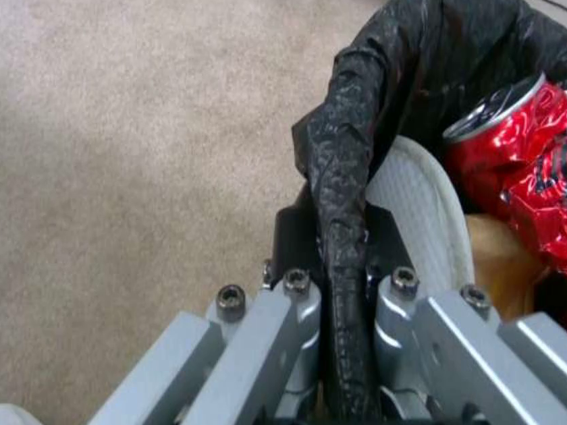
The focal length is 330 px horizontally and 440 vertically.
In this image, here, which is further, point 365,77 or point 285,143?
point 285,143

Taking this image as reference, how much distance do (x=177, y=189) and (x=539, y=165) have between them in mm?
564

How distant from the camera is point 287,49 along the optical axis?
854 mm

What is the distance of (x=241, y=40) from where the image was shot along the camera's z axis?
0.853m

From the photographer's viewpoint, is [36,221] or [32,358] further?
[36,221]

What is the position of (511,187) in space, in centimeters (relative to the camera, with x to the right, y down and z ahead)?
(11.7, -1.0, 16.2)

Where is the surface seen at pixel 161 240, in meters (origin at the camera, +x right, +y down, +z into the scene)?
(-0.206, 0.035, 0.568)

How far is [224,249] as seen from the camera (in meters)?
0.570

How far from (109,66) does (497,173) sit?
2.677 ft

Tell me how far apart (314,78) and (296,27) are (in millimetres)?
174

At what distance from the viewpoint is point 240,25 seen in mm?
885

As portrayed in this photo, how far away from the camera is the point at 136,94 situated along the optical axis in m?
0.725

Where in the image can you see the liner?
(343, 183)

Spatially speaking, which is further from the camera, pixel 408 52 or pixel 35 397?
pixel 35 397

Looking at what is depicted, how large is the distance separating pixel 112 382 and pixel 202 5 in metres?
0.755

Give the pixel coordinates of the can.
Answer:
[549, 164]

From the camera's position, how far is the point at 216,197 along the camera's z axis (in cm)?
61.8

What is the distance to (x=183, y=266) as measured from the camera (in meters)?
0.549

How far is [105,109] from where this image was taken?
695 millimetres
